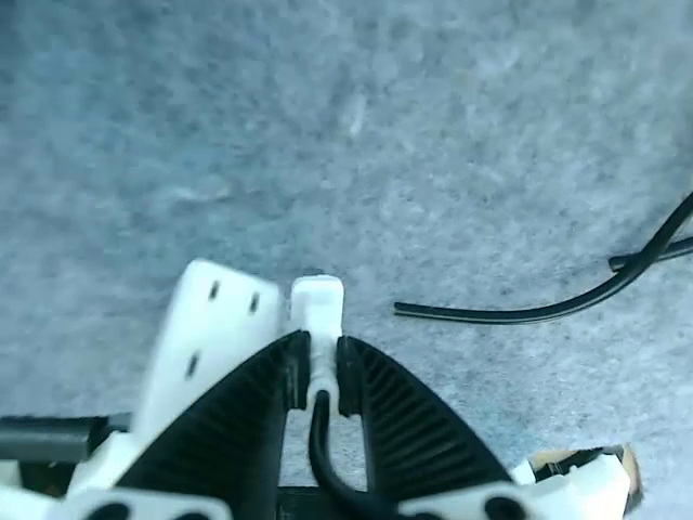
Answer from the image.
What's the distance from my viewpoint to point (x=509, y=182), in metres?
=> Around 0.146 metres
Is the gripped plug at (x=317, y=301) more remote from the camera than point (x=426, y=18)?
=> Yes
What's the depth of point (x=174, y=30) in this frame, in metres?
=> Around 0.113 metres
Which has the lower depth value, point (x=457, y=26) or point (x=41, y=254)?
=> Point (x=457, y=26)
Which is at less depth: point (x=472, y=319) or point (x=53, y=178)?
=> Point (x=53, y=178)
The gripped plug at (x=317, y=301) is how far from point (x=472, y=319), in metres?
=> Around 0.062 metres
